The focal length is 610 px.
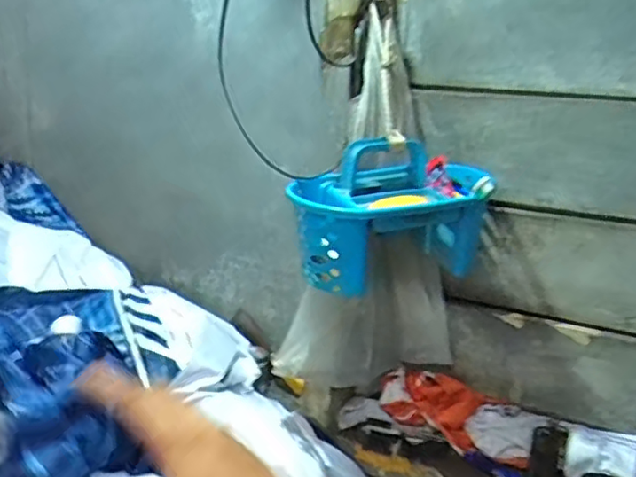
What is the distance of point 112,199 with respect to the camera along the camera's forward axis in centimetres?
105.9

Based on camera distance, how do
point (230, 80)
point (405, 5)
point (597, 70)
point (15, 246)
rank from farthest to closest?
point (15, 246) > point (230, 80) > point (405, 5) > point (597, 70)

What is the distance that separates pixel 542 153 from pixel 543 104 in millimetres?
63

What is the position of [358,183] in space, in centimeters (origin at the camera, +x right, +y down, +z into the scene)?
(5.1, -6.8, 76.6)

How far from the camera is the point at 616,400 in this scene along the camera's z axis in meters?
0.747

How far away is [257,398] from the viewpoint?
87.8cm

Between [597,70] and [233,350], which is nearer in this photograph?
[597,70]

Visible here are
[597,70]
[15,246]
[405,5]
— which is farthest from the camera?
[15,246]

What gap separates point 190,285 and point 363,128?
441mm

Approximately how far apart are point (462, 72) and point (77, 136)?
2.150ft

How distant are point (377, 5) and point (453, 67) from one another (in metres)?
0.134

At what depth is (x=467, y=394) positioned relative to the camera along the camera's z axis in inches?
32.55

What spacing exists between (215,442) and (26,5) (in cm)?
92.6

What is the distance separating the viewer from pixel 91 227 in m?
1.089

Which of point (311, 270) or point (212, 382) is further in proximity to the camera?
point (212, 382)

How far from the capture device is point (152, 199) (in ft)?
3.336

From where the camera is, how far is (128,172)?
1.025 m

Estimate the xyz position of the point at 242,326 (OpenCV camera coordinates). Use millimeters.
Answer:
(-120, 141, 982)

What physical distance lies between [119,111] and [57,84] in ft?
0.458

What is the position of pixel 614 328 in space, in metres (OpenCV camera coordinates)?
(0.366, 0.111, 0.747)

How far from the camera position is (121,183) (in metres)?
1.041

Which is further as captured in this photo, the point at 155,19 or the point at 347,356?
the point at 155,19

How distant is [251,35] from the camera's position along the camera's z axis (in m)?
0.829
